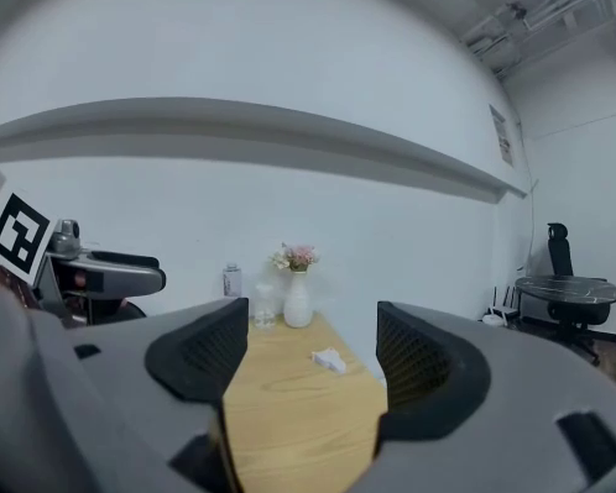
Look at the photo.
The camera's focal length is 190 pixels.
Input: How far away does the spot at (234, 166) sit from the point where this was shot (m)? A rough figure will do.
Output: Roughly 0.63 metres.
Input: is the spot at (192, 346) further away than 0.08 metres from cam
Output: No.
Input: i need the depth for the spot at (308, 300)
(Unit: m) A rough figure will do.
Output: 0.65 metres, roughly.
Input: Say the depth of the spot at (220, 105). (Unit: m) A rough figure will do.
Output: 0.47 metres from the camera.
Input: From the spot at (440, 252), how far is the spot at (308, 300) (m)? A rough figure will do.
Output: Somewhere around 0.88 metres.
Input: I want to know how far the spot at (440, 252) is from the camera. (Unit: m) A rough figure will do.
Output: About 1.00 metres.
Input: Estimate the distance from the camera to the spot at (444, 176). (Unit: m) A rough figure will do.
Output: It's 0.98 metres away.
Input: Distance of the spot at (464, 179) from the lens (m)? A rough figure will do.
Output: That's 1.06 metres.
